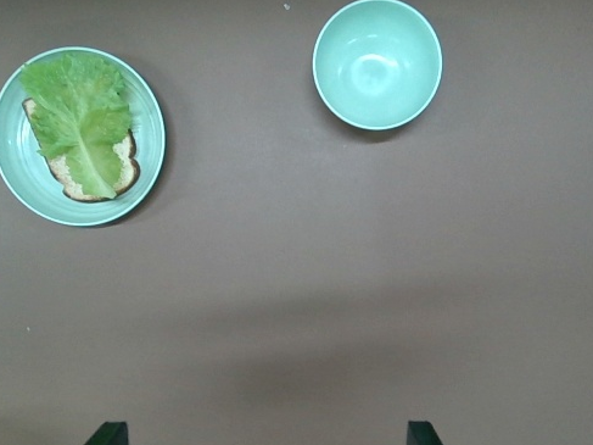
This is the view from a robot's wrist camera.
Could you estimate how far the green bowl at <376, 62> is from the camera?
around 54 cm

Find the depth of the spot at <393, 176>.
around 56 cm

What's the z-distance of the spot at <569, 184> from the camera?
around 55 cm

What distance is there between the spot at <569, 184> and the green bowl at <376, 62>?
around 27 cm

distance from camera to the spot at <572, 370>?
around 56 cm

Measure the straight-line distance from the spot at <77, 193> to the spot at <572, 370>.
around 62 cm

